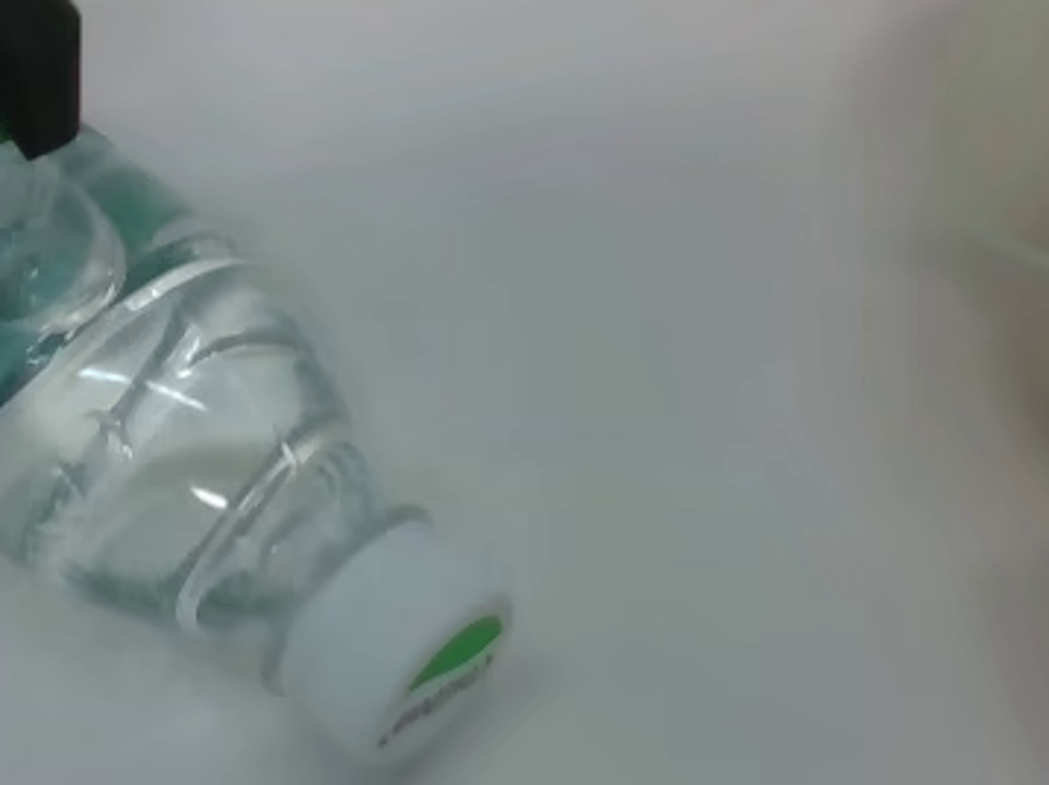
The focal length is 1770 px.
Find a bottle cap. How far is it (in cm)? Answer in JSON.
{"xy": [391, 645], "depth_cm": 23.6}
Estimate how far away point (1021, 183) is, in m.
0.313
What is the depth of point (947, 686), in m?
0.275
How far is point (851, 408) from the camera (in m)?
0.300
